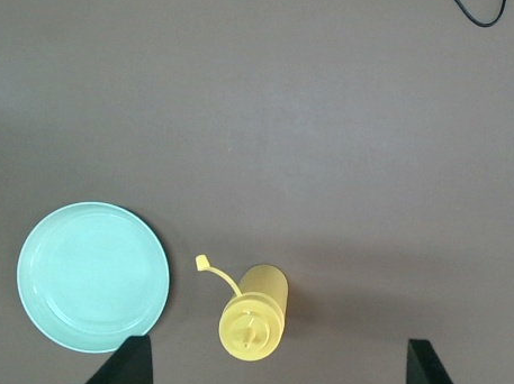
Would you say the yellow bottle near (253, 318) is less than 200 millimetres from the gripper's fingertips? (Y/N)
N
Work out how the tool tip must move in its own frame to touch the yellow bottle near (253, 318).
left 42 millimetres / down 89 millimetres / forward 241 millimetres
